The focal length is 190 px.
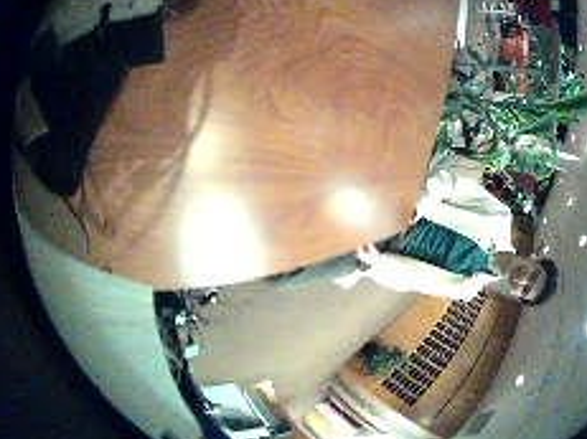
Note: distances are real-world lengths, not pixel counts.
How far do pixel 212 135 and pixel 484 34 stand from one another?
385.7cm

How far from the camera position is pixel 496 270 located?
1.549ft

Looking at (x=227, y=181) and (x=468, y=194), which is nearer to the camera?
(x=227, y=181)

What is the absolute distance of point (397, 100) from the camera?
180mm

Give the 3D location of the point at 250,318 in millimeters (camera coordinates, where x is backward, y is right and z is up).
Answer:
(-1559, -375, -799)

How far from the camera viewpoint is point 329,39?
116 millimetres

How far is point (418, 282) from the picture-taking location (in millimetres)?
645

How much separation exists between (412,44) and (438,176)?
58.3 centimetres

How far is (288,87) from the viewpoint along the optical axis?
0.132 metres

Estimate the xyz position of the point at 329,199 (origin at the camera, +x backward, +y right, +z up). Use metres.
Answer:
(-0.214, 0.039, 0.022)

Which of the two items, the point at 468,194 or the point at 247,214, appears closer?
the point at 247,214

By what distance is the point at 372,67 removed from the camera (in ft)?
0.472

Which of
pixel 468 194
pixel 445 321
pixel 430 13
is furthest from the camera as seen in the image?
pixel 445 321

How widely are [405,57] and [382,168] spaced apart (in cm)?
15.7

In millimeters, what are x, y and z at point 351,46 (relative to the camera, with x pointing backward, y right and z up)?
(-125, 45, 161)

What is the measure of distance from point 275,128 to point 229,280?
0.161 metres

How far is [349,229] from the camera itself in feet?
0.854

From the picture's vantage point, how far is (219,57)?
0.103 meters

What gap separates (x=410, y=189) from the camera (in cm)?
29.2

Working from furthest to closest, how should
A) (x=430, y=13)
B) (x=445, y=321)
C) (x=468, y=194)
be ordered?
1. (x=445, y=321)
2. (x=468, y=194)
3. (x=430, y=13)

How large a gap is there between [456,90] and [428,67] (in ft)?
1.430

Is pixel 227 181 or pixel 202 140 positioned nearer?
pixel 202 140

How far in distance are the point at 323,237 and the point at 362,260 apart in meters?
0.526
